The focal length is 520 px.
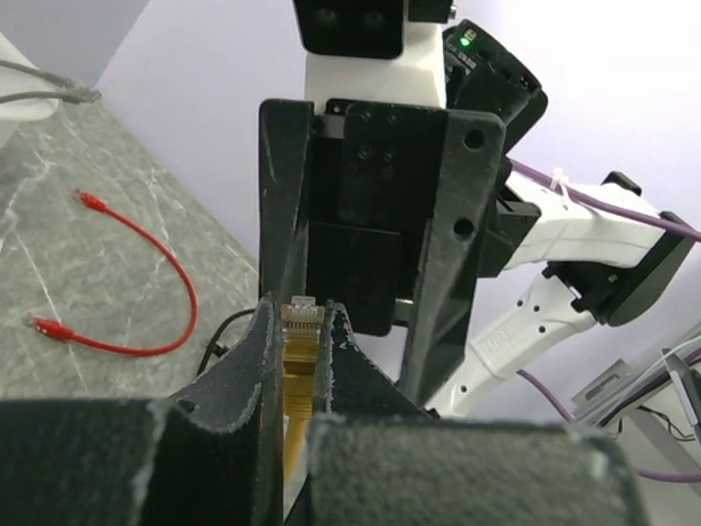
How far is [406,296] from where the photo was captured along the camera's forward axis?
0.224 metres

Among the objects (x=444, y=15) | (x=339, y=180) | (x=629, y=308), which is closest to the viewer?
(x=444, y=15)

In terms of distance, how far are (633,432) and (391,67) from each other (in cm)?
84.2

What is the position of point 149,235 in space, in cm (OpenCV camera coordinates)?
(-27.5, -3.8, 70.2)

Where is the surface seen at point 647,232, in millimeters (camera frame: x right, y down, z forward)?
(247, -26, 440)

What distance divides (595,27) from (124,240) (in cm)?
68.4

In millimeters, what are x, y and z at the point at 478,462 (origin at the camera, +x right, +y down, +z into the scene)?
(8, 12, 32)

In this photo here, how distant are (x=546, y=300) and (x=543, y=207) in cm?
18.6

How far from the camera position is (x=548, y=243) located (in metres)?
0.383

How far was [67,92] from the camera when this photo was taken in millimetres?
445

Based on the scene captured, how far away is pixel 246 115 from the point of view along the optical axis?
87.0cm

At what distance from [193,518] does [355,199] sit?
178 millimetres

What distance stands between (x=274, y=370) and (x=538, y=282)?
486 millimetres

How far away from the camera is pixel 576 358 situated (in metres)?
0.800

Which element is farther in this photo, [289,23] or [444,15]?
[289,23]

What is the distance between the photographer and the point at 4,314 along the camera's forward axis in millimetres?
449

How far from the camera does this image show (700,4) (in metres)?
0.663

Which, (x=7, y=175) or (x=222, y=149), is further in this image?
(x=222, y=149)

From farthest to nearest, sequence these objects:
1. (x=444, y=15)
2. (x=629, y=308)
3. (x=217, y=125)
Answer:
(x=217, y=125) > (x=629, y=308) > (x=444, y=15)

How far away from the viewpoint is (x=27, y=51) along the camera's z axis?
74.8 cm

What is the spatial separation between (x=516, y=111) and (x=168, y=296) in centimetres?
49.7

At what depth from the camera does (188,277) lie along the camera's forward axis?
0.695 m

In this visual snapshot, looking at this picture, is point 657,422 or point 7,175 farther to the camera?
point 657,422
